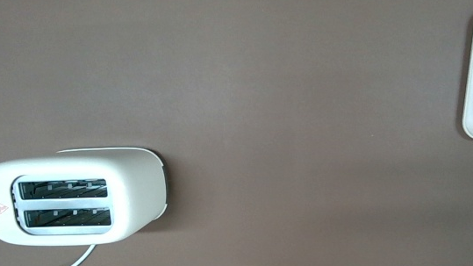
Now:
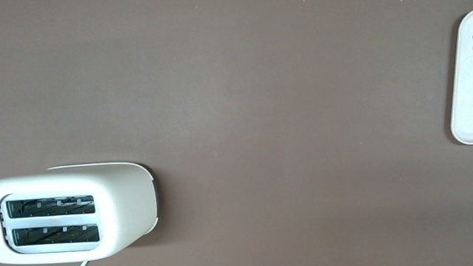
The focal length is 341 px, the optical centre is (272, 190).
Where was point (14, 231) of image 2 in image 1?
[26, 212]
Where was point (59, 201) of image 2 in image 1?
[70, 184]
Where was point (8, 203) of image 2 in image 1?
[20, 184]
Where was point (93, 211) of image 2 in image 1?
[105, 195]
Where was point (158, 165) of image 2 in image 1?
[168, 151]
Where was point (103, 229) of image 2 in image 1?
[115, 213]
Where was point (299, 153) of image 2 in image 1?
[310, 143]
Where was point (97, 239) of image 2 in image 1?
[109, 223]
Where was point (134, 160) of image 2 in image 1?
[145, 145]
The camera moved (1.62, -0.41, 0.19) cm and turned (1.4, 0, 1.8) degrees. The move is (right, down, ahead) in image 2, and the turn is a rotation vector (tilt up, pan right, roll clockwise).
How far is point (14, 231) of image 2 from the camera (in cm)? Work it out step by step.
Same point in image 1: (26, 212)
Lens distortion: small
Without the rotation = (26, 212) rotated by (-1.4, 0, -1.8) degrees = (26, 228)
Disparity in x = 26 − 14 = 12 px
Pixels from centre = 26 − 272 = -246 px
Depth = (focal length × move right − pixels from centre × move ahead) / disparity = (341 × 1.62 − (-246) × 0.19) / 12 = (552.42 − (-46.74)) / 12 = 599.16 / 12 = 49.9 cm
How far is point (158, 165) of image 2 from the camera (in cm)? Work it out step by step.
Same point in image 1: (168, 151)
Lens distortion: small
Without the rotation = (168, 151) rotated by (-1.4, 0, -1.8) degrees = (167, 163)
Disparity in x = 167 − 158 = 9 px, too small to triangulate
Depth ≈ 62.2 cm
